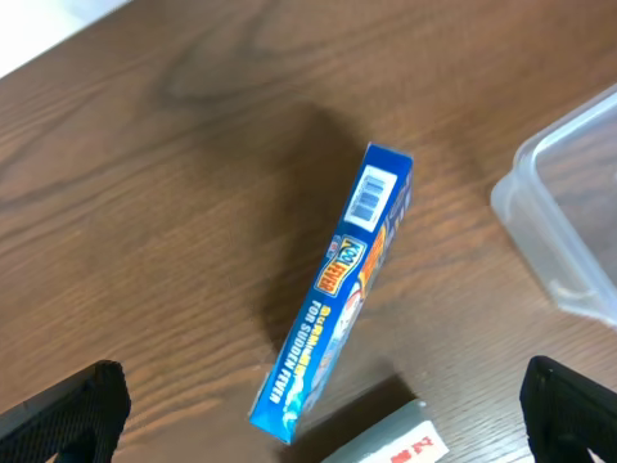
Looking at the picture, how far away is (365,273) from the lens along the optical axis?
250 mm

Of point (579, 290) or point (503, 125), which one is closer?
point (579, 290)

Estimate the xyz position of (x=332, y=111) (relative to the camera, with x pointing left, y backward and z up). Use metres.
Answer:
(-0.020, -0.347, 0.100)

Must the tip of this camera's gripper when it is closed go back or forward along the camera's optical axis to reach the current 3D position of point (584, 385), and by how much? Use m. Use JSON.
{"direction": "back", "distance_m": 0.020}

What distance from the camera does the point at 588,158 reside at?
1.041ft

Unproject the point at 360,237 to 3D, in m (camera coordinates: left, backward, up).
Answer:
(-0.028, -0.226, -0.003)

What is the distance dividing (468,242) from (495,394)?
11.4 cm

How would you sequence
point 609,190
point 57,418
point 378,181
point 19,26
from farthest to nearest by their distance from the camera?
point 19,26 → point 609,190 → point 378,181 → point 57,418

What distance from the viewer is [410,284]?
1.056 ft

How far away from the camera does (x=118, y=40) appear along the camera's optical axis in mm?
380

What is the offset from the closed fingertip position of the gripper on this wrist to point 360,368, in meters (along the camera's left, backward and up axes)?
(-0.040, -0.224, -0.071)

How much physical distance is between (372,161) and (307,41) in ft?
0.587

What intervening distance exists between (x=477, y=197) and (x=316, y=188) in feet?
0.416

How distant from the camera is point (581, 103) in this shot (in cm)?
32.4

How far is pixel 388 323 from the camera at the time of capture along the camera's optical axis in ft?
1.051

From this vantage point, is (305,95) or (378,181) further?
(305,95)

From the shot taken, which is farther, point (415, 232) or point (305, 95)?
point (305, 95)

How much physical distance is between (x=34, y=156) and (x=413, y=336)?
1.191 ft

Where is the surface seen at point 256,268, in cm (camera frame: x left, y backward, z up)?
(4.2, -33.8, -3.0)

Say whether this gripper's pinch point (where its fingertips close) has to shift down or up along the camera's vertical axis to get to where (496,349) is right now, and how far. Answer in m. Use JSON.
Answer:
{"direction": "down", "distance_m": 0.054}

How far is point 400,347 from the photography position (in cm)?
31.7

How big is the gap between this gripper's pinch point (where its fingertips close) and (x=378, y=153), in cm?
16.4

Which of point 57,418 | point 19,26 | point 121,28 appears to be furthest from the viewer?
point 121,28

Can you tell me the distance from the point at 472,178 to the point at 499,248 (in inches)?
2.31

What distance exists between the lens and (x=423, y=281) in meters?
0.321

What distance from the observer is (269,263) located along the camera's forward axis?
33.7 cm

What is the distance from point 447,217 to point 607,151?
132 mm
